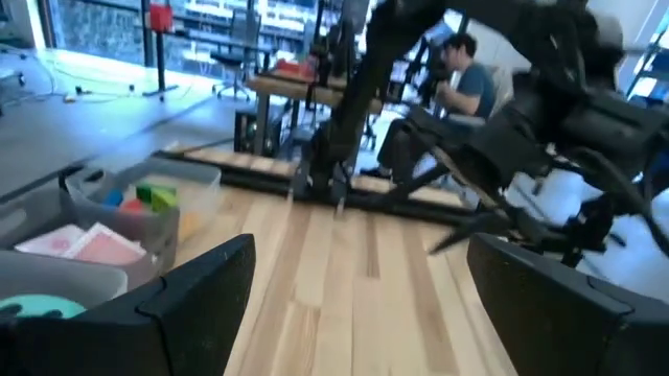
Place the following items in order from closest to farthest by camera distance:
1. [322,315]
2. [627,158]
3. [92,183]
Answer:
[627,158] < [322,315] < [92,183]

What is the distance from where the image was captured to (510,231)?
1.045ft

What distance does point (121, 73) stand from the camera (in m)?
4.488

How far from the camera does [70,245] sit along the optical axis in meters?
0.426

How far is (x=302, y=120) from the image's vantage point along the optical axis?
10.355 ft

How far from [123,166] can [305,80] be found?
58.21 inches

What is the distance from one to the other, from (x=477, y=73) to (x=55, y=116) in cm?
355.0

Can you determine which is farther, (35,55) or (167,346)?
(35,55)

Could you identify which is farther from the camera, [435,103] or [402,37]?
[435,103]

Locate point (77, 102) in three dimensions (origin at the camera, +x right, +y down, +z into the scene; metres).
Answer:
(-2.668, -0.908, 3.448)

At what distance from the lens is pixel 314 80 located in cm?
191.4

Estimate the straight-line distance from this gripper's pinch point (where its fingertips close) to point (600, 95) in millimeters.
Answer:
293

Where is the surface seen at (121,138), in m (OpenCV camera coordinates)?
(-1.825, -0.446, 2.849)

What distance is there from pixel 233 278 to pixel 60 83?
4.969 metres

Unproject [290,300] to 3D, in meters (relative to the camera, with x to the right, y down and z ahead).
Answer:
(-0.064, 0.150, 0.465)

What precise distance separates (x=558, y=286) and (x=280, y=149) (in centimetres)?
263.4

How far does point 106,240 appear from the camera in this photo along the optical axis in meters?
0.417

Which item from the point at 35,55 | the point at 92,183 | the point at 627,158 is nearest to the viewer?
the point at 627,158

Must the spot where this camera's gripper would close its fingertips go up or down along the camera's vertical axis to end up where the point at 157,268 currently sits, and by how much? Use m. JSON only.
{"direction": "down", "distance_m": 0.080}

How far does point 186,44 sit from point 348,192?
181.30 inches

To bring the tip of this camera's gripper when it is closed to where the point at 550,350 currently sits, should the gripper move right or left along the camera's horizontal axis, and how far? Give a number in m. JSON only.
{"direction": "right", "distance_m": 0.037}

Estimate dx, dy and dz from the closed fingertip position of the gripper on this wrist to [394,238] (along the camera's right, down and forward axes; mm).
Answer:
(101, 73, 541)

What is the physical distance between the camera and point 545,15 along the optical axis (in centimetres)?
29.3

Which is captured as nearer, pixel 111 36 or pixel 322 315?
pixel 322 315

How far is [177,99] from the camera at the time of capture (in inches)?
160.44

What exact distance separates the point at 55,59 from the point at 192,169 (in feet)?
17.688

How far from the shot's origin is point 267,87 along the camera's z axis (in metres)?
1.845
